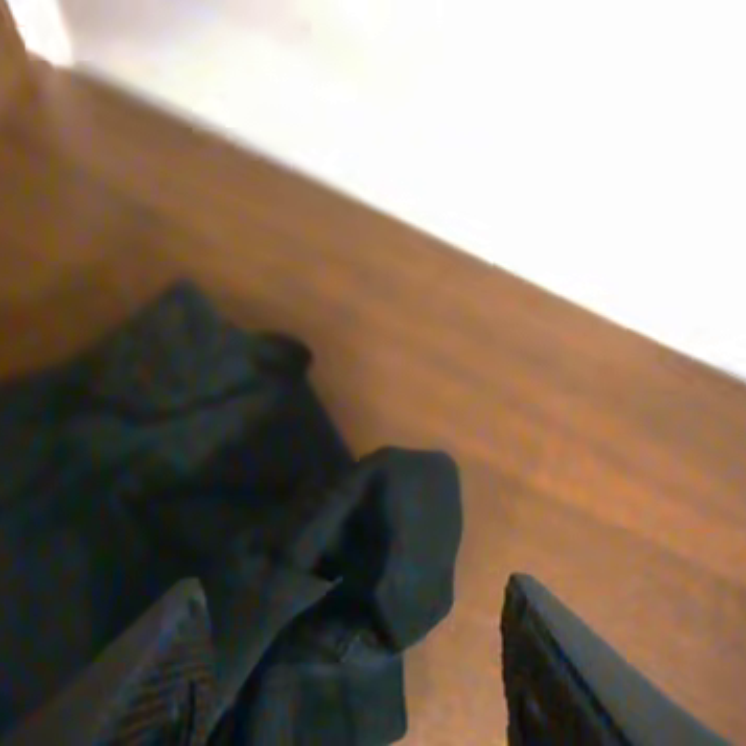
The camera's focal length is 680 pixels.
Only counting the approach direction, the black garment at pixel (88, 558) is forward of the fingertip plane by 20 centimetres.
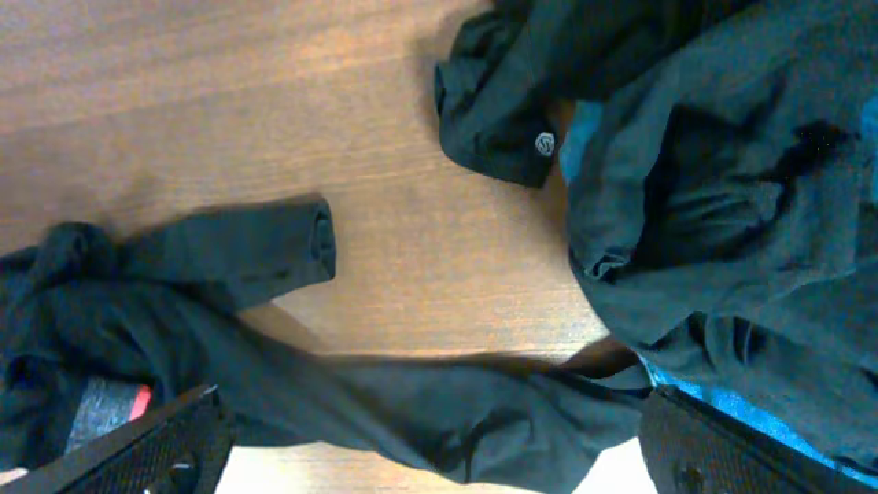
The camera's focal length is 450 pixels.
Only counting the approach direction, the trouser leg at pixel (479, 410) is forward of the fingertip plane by 20 centimetres.
